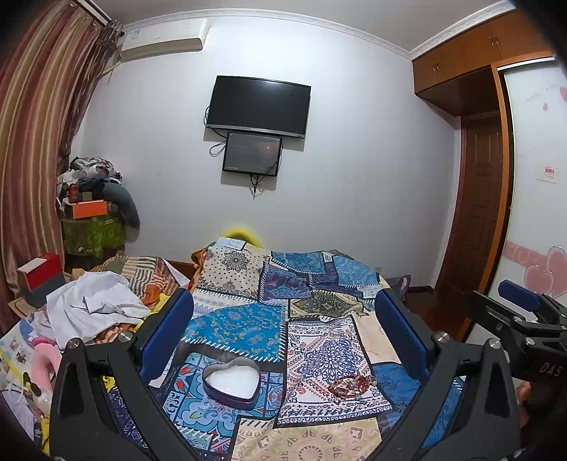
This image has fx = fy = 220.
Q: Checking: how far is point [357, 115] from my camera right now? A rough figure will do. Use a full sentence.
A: Point [357, 115] appears at a camera distance of 1.6 m.
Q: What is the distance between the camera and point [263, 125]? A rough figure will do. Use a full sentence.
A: The estimated depth of point [263, 125] from the camera is 1.4 m.
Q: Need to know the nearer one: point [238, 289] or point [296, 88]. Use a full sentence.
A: Checking point [238, 289] against point [296, 88], the one with less depth is point [238, 289].
